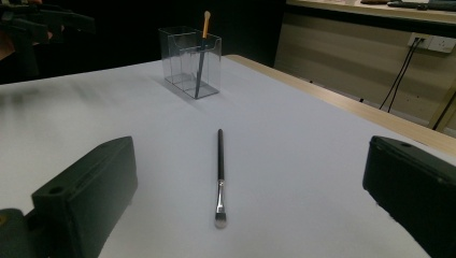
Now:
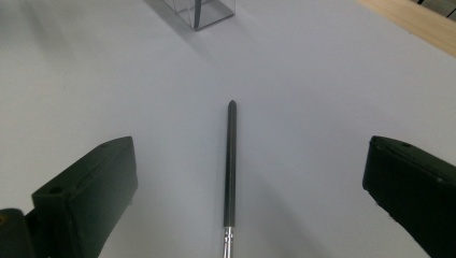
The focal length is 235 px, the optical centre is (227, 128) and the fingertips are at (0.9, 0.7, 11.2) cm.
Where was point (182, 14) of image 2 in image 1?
[187, 91]
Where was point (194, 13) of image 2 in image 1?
[195, 90]
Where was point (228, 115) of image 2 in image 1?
[218, 136]
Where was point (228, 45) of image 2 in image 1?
[216, 106]
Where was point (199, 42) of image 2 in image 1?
[198, 104]
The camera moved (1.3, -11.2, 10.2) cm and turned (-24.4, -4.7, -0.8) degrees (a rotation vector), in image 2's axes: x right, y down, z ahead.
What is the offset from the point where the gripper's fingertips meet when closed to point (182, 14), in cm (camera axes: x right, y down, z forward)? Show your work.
In image 1: (187, 91)
Lens distortion: small
With the camera's turn undone = (187, 91) rotated by (24.4, 4.7, 0.8) degrees = (203, -26)
Disparity in y = -26 − 14 = -40 px
Pixels from centre = -26 − 128 = -154 px
Depth = (focal length × move down − pixels from centre × move ahead) ÷ disparity = (235 × (-11.2) − (-154) × 10.2) ÷ (-40) = (-2632 − (-1570.8)) ÷ (-40) = -1061.2 ÷ (-40) = 26.5 cm
Right of the camera ≈ -5.2 cm
Down from the camera ≈ -13.0 cm
Offset = (right, down, depth) − fingertips = (-5.2, -13.0, 26.5) − (0.9, 0.7, 11.2) = (-6.1, -13.7, 15.3) cm
Between the fingers? no
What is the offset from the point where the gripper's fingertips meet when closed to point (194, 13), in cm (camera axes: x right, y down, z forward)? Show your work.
In image 1: (195, 90)
Lens distortion: small
With the camera's turn undone = (195, 90) rotated by (24.4, 4.7, 0.8) degrees = (212, -28)
Disparity in y = -28 − 13 = -41 px
Pixels from centre = -28 − 128 = -156 px
Depth = (focal length × move down − pixels from centre × move ahead) ÷ disparity = (235 × (-11.2) − (-156) × 10.2) ÷ (-41) = (-2632 − (-1591.2)) ÷ (-41) = -1040.8 ÷ (-41) = 25.4 cm
Right of the camera ≈ -3.7 cm
Down from the camera ≈ -12.6 cm
Offset = (right, down, depth) − fingertips = (-3.7, -12.6, 25.4) − (0.9, 0.7, 11.2) = (-4.6, -13.3, 14.2) cm
Between the fingers? no
